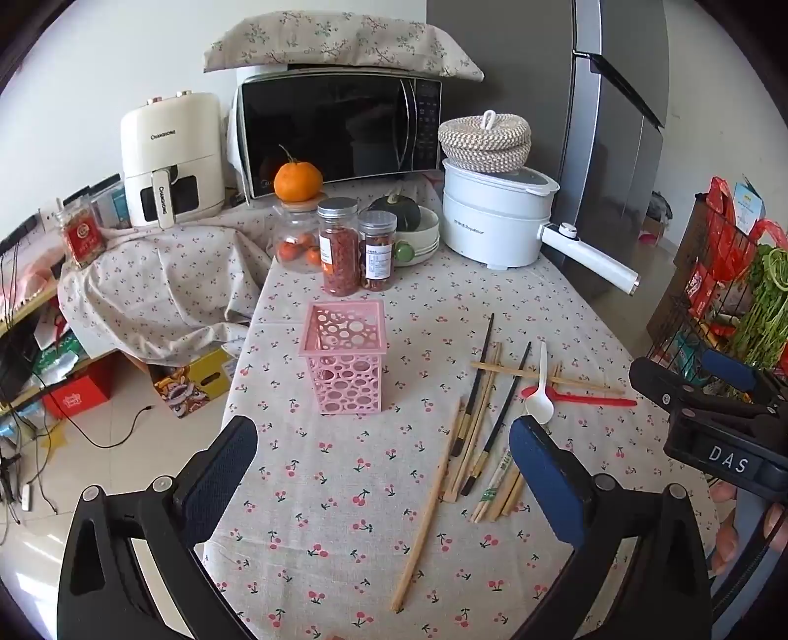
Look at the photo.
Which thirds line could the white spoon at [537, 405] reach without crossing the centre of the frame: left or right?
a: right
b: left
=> a
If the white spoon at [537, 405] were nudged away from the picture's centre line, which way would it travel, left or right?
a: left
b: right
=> b
